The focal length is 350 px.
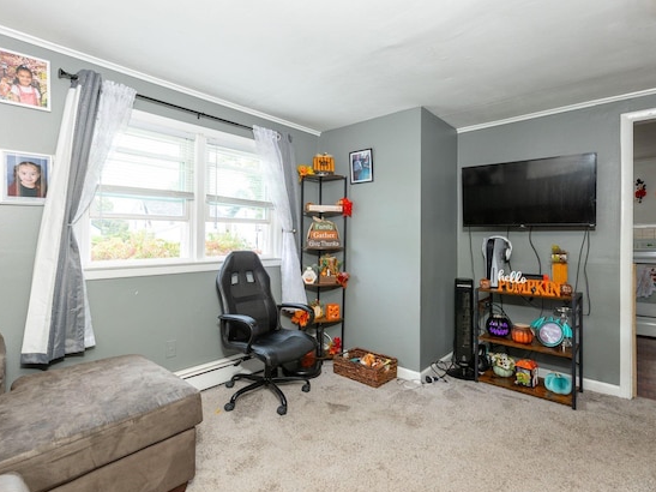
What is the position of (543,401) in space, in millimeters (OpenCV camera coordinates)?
(1669, 1201, 2748)

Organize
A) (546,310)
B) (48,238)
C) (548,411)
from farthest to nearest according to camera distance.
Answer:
1. (546,310)
2. (548,411)
3. (48,238)

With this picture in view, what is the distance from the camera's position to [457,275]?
3.73 m

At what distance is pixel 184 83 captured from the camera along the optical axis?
8.62 feet

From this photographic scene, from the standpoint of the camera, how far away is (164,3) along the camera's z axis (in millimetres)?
1728

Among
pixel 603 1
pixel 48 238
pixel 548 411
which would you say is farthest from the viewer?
pixel 548 411

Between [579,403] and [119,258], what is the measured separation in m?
3.61

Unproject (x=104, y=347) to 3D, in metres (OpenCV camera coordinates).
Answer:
(-1.52, 0.69, 2.34)

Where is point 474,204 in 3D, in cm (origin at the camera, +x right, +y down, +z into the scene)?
(141, -40, 341)

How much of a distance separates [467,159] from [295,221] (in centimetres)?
189

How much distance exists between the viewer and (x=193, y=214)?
2.84 m

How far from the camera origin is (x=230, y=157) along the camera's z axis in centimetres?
312

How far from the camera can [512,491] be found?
175cm

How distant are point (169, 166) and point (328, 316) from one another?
1990 mm

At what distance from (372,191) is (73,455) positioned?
2.84m

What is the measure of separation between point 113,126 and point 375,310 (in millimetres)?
2608

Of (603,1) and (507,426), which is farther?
(507,426)

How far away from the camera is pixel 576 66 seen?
2.36m

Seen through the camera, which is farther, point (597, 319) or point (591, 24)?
point (597, 319)

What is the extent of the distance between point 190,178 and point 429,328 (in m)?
2.48

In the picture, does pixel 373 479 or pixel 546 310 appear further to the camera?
pixel 546 310

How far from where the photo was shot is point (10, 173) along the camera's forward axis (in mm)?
1983

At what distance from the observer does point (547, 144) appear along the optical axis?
319 centimetres
